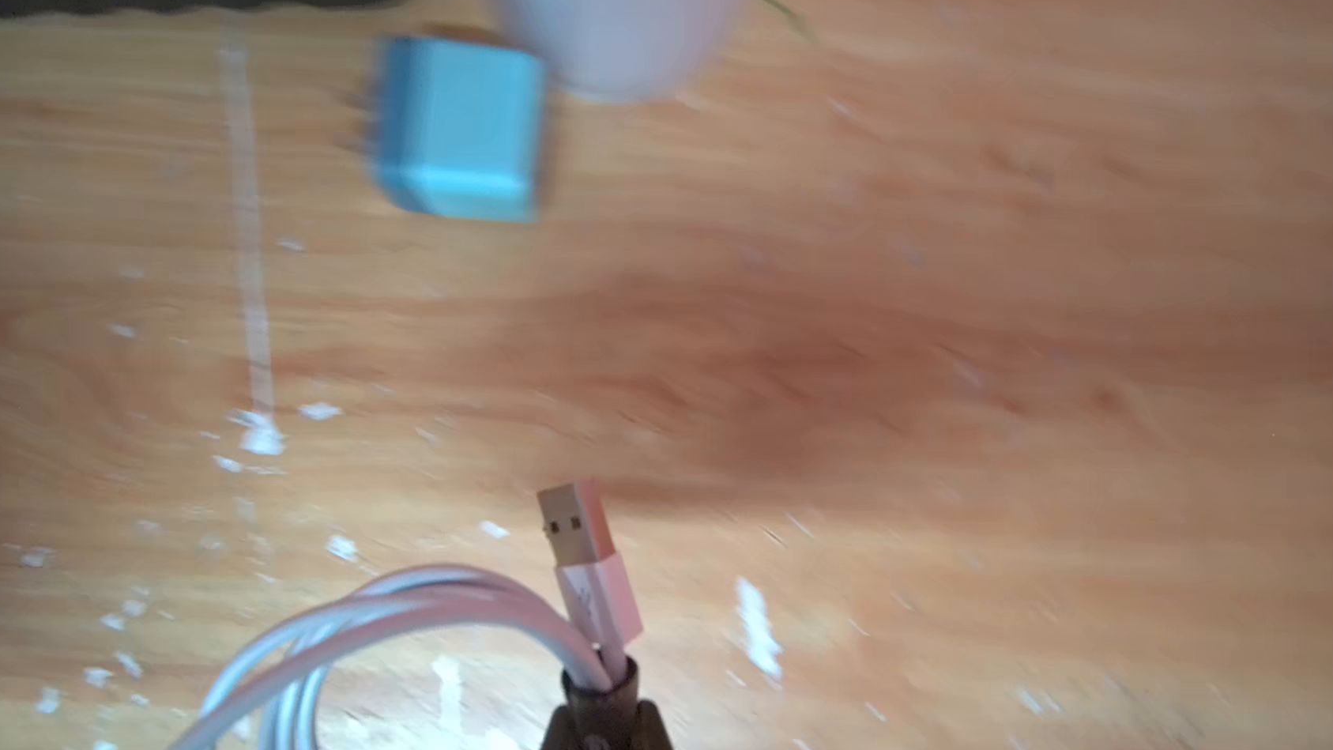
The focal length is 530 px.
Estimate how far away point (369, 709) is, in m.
0.17
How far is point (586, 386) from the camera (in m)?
0.18
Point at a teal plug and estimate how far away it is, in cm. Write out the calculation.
Location: (463, 94)
Edge pixels: (379, 122), (540, 136)
Span in the image = √((540 − 379)² + (136 − 122)²) = 162 px
Actual span ≈ 4.6 cm
Depth = focal length × actual span ÷ span in the image = 530 × 4.6 ÷ 162 = 15.0 cm
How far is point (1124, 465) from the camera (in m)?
0.17
